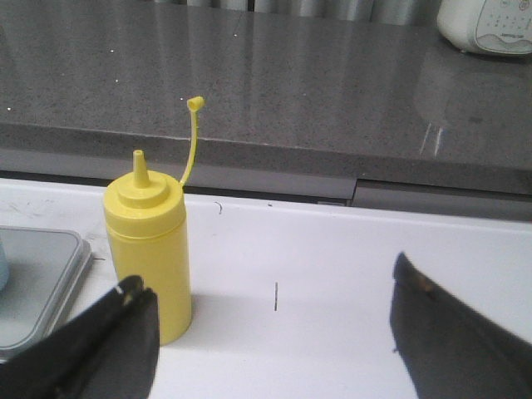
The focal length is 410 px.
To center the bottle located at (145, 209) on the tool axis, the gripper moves 9.2 cm left and 4.9 cm down.
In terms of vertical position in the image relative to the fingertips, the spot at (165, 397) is further down.
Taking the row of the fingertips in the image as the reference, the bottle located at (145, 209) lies above it.
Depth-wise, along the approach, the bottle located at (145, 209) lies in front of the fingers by 18.0 cm.
